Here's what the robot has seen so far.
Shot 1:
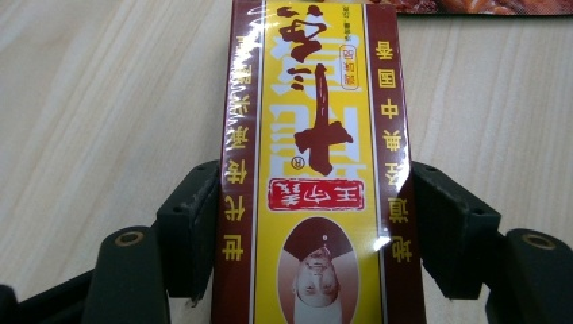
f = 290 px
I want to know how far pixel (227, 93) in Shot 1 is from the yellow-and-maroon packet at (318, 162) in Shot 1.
About 3.3 centimeters.

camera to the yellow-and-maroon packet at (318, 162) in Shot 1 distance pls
About 7.9 centimeters.

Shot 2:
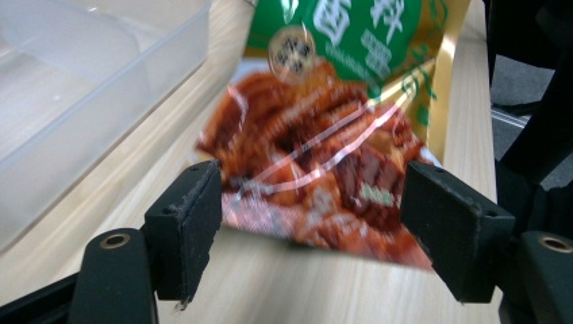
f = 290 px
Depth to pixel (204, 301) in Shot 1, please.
About 8.9 centimeters.

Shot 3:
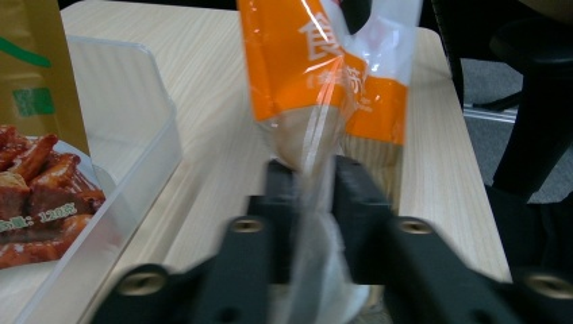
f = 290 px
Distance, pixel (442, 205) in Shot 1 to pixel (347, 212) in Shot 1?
About 2.2 centimeters.

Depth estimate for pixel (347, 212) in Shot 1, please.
About 7.5 centimeters.

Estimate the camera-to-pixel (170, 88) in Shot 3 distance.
About 33.0 centimeters.

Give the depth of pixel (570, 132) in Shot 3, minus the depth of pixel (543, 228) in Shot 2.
9.2 centimeters.

